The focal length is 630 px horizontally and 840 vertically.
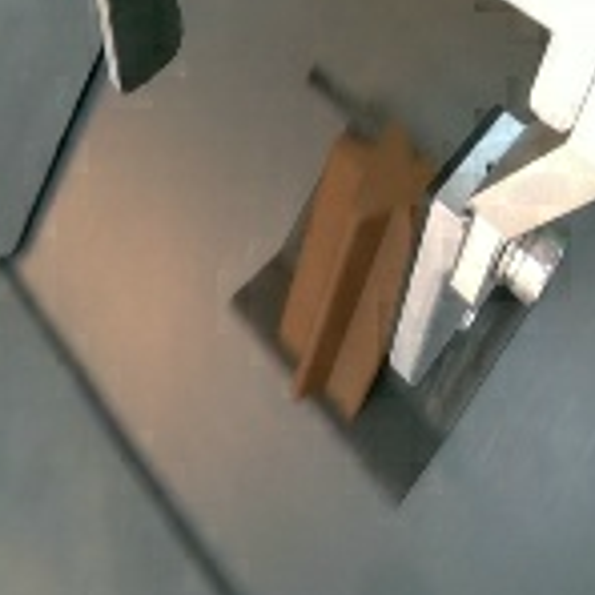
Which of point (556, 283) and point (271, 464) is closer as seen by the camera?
point (556, 283)

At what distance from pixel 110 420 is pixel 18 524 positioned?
7.8 centimetres

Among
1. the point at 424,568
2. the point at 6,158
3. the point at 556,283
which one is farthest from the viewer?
the point at 6,158

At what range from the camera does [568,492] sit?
31.6 centimetres

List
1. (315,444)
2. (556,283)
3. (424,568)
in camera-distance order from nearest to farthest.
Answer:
(556,283), (424,568), (315,444)

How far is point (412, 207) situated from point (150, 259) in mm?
211

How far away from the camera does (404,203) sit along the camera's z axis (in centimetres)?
25.5

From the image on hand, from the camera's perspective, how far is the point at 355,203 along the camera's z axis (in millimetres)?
248

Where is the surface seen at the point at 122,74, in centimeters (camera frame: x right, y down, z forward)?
(-4.4, -4.2, 15.5)

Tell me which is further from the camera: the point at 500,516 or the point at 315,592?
the point at 315,592

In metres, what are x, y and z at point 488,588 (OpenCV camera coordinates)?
(0.097, 0.112, 0.331)

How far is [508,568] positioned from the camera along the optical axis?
1.072 feet

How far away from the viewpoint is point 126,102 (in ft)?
1.361

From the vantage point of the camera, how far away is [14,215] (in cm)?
44.1

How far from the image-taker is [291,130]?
36.9 cm

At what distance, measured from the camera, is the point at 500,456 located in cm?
32.8

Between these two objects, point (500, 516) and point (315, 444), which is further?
point (315, 444)

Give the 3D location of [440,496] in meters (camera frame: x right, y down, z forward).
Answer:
(0.075, 0.079, 0.340)

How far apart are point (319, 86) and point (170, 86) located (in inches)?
5.85

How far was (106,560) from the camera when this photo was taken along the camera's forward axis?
1.245 feet

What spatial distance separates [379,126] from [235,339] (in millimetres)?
144

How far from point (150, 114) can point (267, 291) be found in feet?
0.433

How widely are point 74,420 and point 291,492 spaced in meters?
0.156
